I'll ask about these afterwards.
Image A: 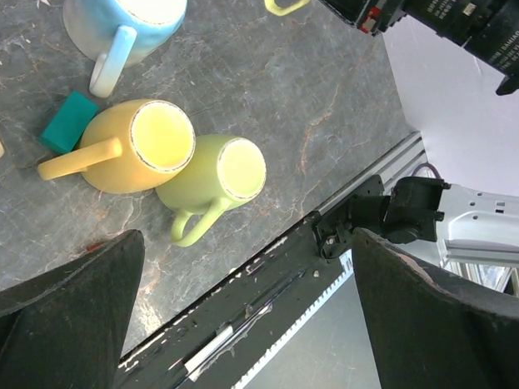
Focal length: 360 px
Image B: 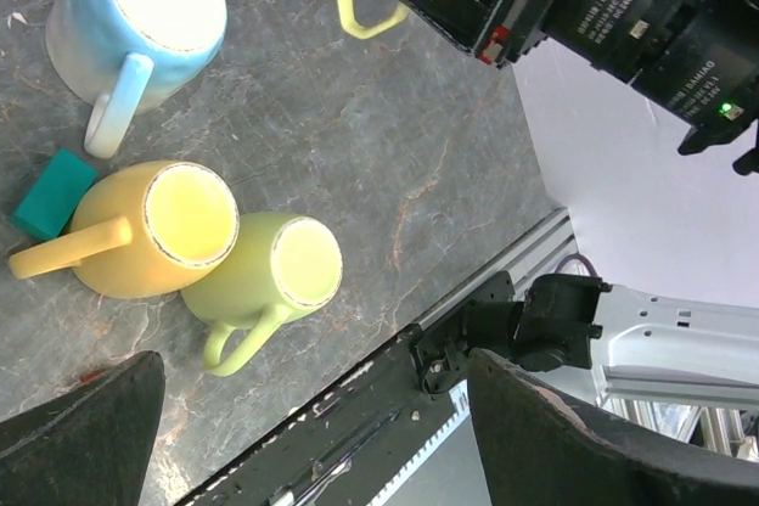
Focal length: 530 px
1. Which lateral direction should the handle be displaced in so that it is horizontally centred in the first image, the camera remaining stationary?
right
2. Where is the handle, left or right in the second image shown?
left
